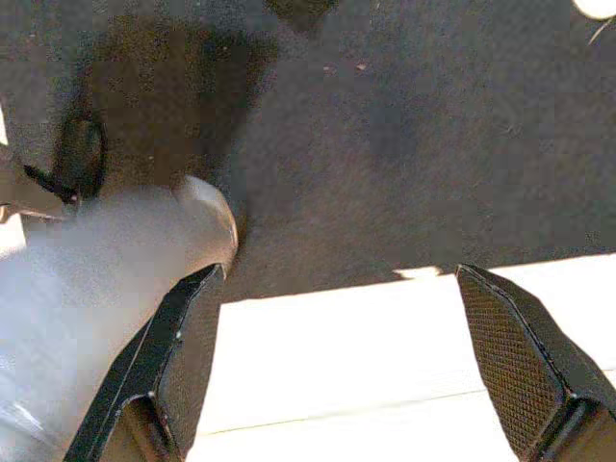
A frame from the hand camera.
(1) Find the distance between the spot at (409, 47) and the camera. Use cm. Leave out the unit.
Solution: 63.7
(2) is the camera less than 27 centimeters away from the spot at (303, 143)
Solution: no
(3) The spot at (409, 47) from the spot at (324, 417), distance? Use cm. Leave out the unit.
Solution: 66.7
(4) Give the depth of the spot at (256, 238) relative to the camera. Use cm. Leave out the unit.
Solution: 66.3
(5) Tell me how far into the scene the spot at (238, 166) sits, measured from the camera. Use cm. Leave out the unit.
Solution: 64.2
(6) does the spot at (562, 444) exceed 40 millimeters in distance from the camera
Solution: yes
